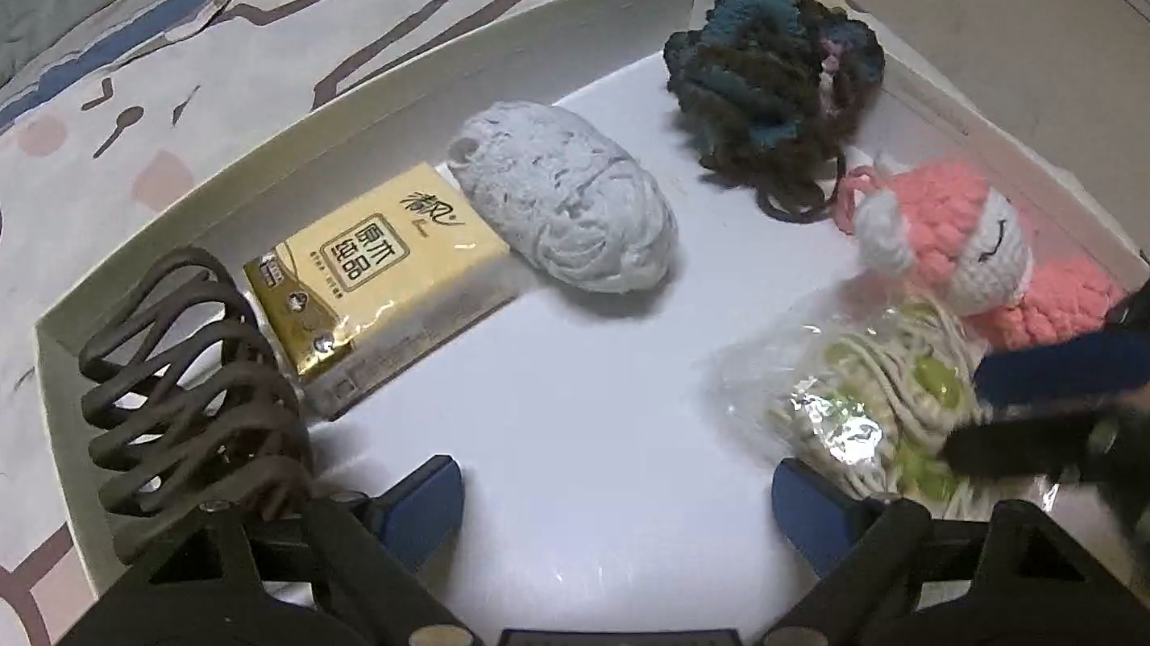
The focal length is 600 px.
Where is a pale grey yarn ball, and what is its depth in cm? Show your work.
Location: (554, 187)
Endpoints: (520, 252), (612, 142)
Size in pixels = sqrt((612 - 520)^2 + (252 - 142)^2) = 143 px
True size ≈ 4.4 cm
Distance from the camera = focal length * true size / size in pixels = 600 * 4.4 / 143 = 18.5 cm
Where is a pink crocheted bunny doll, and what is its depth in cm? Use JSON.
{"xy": [940, 227], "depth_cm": 17.6}
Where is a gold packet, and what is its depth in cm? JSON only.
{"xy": [362, 292], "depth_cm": 16.1}
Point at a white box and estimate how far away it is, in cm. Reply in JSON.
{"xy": [612, 499], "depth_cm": 16.4}
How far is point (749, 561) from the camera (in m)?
0.16
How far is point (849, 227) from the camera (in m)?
0.22
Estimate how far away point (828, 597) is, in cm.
7.0
